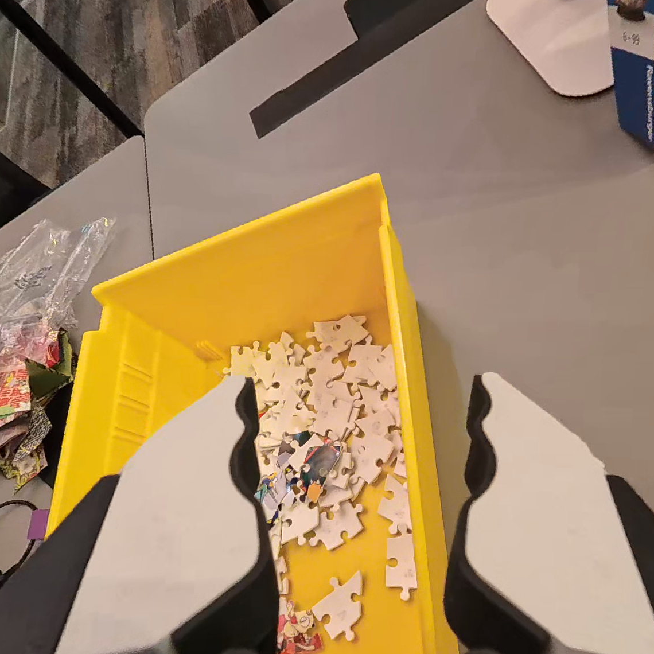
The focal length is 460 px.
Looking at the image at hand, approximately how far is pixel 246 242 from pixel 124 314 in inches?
4.61

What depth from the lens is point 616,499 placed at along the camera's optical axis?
0.075 metres

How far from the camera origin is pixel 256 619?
0.066 m

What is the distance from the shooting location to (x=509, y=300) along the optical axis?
30.4 cm

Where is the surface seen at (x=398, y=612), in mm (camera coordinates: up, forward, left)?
(-164, 236, -41)

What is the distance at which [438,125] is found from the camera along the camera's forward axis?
410 mm

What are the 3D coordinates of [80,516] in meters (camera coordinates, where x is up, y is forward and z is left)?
(-0.034, 0.079, 0.043)

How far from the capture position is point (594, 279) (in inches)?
11.18

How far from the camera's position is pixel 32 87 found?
3.022m

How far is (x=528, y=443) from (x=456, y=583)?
39 mm

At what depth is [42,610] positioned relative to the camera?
6.2cm

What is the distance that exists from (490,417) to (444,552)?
148mm

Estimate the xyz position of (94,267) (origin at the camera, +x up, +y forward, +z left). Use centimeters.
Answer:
(5.6, 55.2, 25.0)

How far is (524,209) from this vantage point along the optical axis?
13.09 inches

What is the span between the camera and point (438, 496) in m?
0.250
